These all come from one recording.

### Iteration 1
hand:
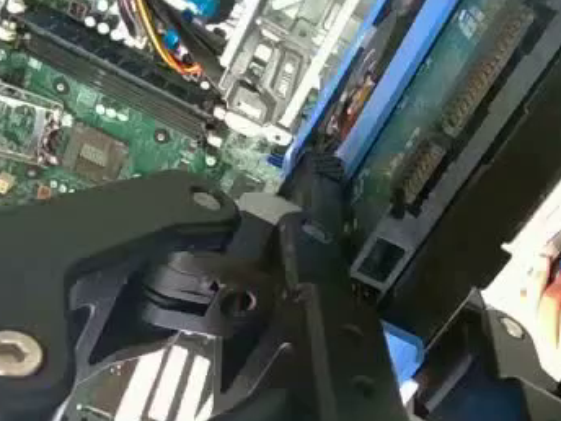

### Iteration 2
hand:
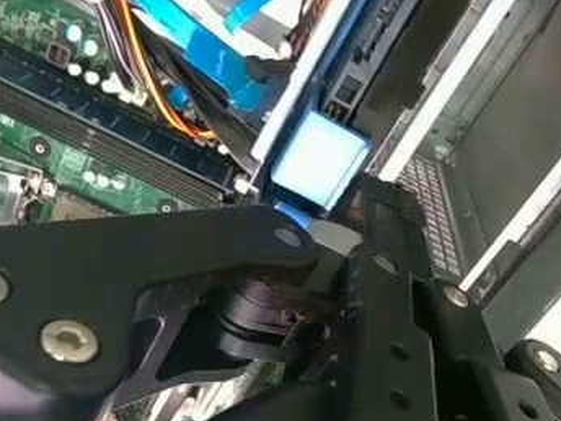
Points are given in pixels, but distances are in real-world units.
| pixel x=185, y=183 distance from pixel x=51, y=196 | 8.4 cm. |
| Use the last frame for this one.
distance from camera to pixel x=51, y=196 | 38.6 cm. |
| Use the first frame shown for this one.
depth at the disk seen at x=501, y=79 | 11.6 cm. |
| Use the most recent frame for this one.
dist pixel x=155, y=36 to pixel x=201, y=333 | 21.0 cm. |
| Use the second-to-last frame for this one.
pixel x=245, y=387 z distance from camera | 10.1 cm. |
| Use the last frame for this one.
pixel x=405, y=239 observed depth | 13.8 cm. |
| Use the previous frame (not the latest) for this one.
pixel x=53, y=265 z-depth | 8.1 cm. |
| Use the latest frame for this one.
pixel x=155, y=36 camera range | 29.1 cm. |
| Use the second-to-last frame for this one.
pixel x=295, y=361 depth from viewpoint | 8.5 cm. |
